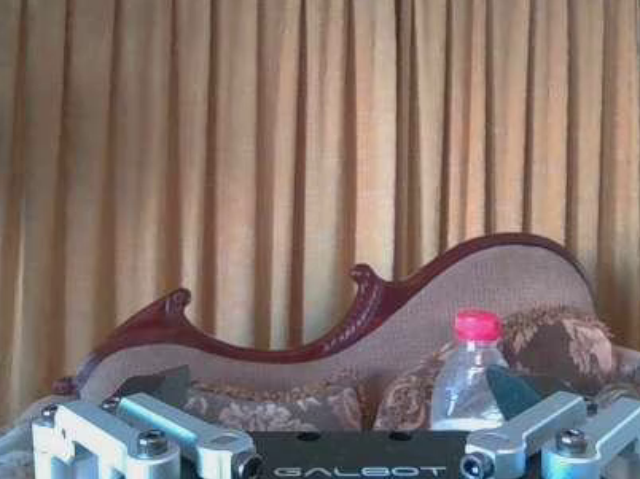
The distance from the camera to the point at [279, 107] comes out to two hundred forty-four centimetres.
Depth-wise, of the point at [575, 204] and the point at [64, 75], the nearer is the point at [64, 75].
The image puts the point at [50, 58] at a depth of two hundred twenty-nine centimetres.
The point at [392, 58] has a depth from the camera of two hundred fifty centimetres.
